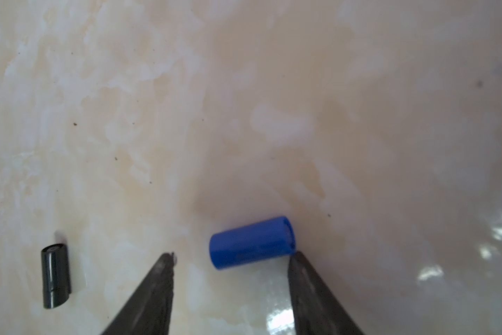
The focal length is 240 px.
Input: Would a leftward swipe starting at the blue pen cap located at column 259, row 241, as seen by the camera, head toward the black cap located at column 56, row 282?
Output: yes
Input: Which direction, right or left, should a viewer glance to move from the blue pen cap located at column 259, row 241 over to the black cap located at column 56, row 282 in this picture?
Output: left
